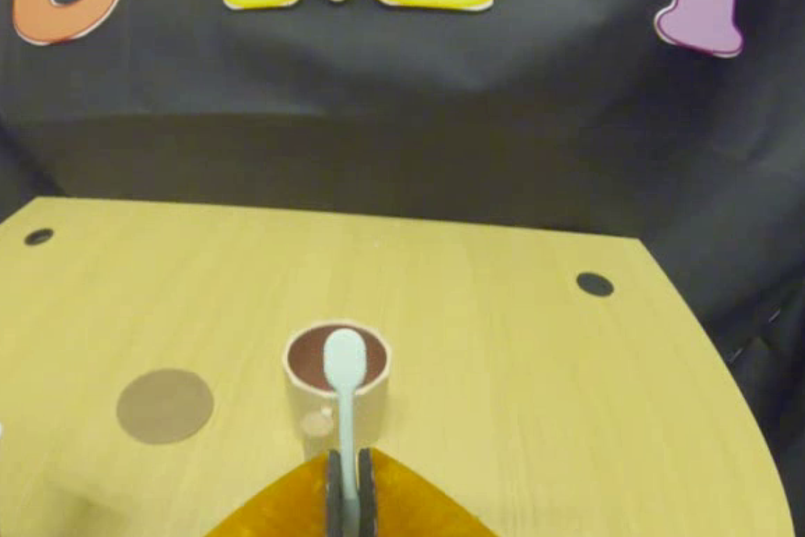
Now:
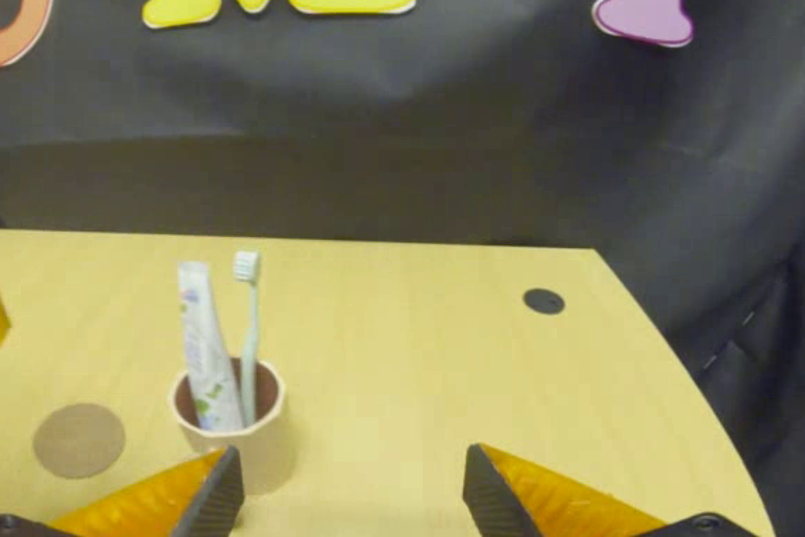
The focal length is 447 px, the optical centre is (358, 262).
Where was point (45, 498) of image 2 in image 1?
[128, 463]
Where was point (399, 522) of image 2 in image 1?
[475, 479]
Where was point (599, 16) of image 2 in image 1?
[660, 25]
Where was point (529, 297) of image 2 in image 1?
[581, 280]
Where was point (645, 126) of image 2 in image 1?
[693, 129]
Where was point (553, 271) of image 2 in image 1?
[602, 257]
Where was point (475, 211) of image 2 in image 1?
[534, 199]
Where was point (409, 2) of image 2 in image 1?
[488, 0]
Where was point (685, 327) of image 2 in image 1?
[720, 317]
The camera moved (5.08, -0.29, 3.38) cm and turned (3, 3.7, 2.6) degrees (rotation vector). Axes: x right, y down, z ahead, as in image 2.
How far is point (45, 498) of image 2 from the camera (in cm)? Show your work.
Same point in image 1: (128, 463)
Lens distortion: too large to triangulate
Depth ≈ 23.6 cm
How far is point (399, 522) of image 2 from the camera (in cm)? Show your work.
Same point in image 1: (475, 479)
Lens distortion: too large to triangulate
Depth ≈ 25.9 cm
